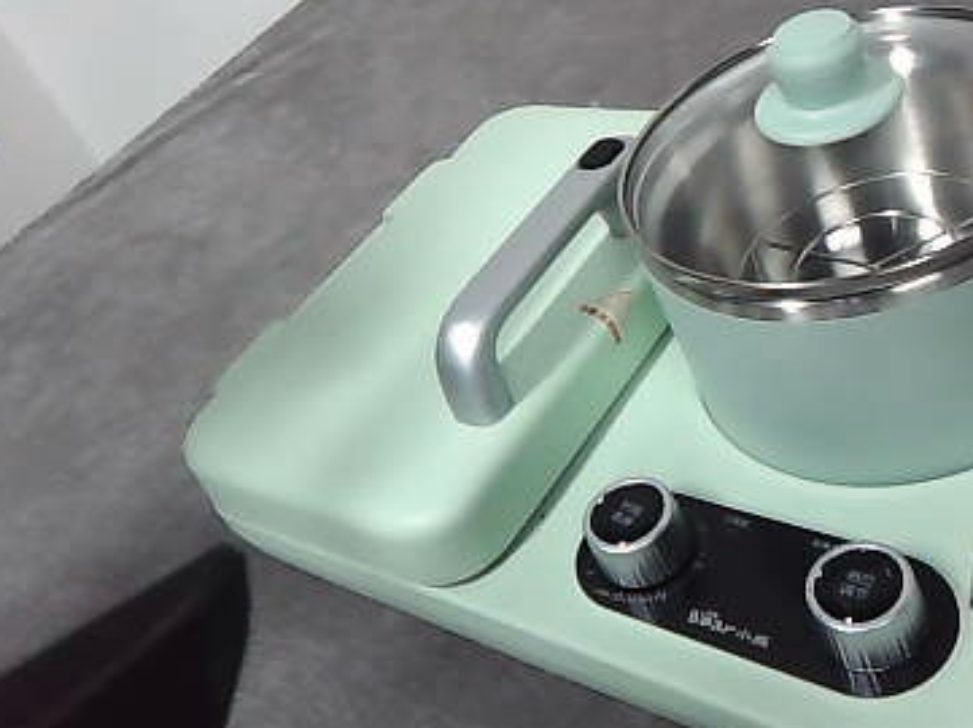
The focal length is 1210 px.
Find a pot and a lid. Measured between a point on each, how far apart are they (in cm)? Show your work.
Pot: at (950, 152), depth: about 38.1 cm
Lid: at (861, 160), depth: about 39.0 cm
Gap in the image plane: about 2.6 cm
Depth gap = 39.0 - 38.1 = 0.9 cm
Straight-line distance = sqrt(gap in the image plane^2 + depth gap^2) = sqrt(2.6^2 + 0.9^2) = 2.8 cm
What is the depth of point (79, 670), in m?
0.094
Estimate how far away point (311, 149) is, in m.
0.868
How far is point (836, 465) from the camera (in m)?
0.408
